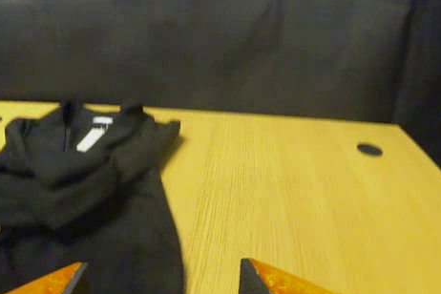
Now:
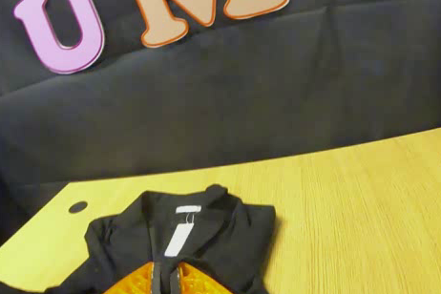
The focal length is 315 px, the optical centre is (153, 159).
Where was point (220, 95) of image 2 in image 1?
[155, 40]
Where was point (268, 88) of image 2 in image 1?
[201, 42]
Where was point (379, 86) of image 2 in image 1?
[307, 64]
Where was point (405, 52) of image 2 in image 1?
[341, 41]
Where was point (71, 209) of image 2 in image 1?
out of view
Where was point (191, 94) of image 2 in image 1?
[128, 35]
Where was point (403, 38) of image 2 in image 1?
[343, 28]
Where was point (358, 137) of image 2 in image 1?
[275, 107]
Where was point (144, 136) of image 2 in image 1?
[73, 67]
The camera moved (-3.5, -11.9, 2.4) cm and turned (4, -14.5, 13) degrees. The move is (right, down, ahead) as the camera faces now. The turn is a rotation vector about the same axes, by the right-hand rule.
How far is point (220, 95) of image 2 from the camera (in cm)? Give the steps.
Same point in image 1: (155, 40)
Lens distortion: too large to triangulate
Depth ≈ 67.4 cm
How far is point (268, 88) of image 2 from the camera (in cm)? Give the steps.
Same point in image 1: (201, 42)
Lens distortion: too large to triangulate
Depth ≈ 62.4 cm
